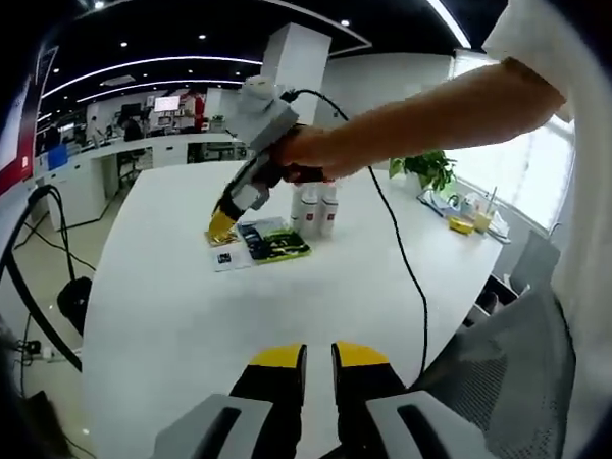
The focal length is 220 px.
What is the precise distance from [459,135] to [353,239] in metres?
0.364

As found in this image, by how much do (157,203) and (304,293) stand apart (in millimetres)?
501

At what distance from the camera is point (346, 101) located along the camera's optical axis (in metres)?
2.987

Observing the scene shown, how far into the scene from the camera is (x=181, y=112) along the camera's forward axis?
11.108 ft

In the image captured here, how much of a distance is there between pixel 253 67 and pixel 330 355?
21.039 ft

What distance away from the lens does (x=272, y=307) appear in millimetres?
282

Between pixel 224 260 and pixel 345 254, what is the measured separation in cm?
23.5

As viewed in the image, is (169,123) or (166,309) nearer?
(166,309)

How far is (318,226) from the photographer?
1.521 ft

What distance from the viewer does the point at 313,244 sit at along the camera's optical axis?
0.451 metres

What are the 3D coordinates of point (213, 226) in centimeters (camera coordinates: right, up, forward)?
(-11.5, 0.5, 25.2)

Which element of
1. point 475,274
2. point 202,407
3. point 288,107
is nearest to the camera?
point 202,407

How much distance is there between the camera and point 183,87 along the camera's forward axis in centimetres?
424.0

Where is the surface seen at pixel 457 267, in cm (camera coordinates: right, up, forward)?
(40.3, -9.5, 46.5)

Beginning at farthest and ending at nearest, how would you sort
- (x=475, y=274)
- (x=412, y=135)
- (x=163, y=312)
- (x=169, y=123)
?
(x=169, y=123) > (x=475, y=274) > (x=163, y=312) > (x=412, y=135)

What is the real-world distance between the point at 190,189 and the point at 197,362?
594mm

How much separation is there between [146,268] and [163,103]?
15.778ft

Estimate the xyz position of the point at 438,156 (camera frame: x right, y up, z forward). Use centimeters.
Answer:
(70.4, 41.0, 96.1)

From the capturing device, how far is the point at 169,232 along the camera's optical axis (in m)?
0.401

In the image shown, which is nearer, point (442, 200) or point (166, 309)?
point (166, 309)

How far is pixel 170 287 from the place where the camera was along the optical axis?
0.273 metres

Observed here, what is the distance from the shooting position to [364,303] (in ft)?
1.031

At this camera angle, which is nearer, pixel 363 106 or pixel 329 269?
pixel 329 269
